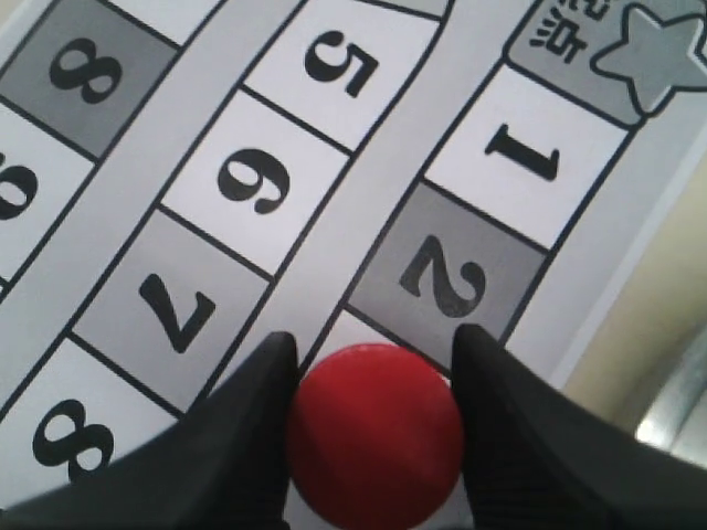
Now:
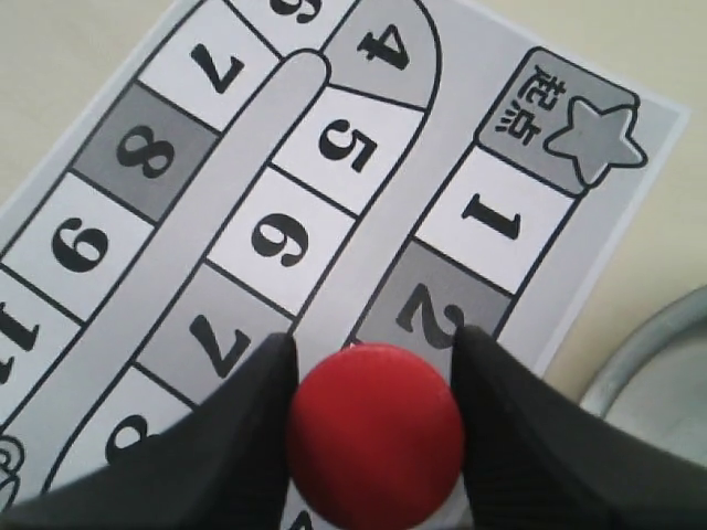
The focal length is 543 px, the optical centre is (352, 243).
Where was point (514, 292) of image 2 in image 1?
[549, 246]
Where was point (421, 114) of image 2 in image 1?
[435, 24]
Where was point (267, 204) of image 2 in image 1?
[238, 137]
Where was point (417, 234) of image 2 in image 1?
[427, 174]
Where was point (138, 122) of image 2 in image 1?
[77, 33]
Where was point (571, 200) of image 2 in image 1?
[624, 132]
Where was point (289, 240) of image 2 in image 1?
[266, 181]
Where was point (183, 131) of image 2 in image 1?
[134, 45]
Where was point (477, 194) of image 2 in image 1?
[505, 125]
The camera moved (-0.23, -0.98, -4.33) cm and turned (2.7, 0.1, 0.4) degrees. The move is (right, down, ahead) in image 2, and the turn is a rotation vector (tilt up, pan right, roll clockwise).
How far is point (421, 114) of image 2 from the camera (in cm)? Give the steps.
Same point in image 1: (435, 24)
Lens distortion: small
Without the rotation = (435, 24) rotated by (-2.7, -0.1, -0.4) degrees = (431, 53)
Shift in y = 53 − 114 = -61 px
Pixels from centre = 53 − 243 = -190 px
Depth = (focal length × move down − pixels from centre × move ahead) / shift = (543 × (-0.98) − (-190) × (-4.33)) / (-61) = (-532.14 − 822.7) / (-61) = -1354.84 / (-61) = 22.2 cm
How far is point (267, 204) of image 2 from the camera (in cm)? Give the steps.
Same point in image 1: (238, 137)
Lens distortion: small
Without the rotation = (238, 137) rotated by (-2.7, -0.1, -0.4) degrees = (237, 164)
Shift in y = 164 − 204 = -40 px
Pixels from centre = 164 − 243 = -79 px
Depth = (focal length × move down − pixels from centre × move ahead) / shift = (543 × (-0.98) − (-79) × (-4.33)) / (-40) = (-532.14 − 342.07) / (-40) = -874.21 / (-40) = 21.9 cm
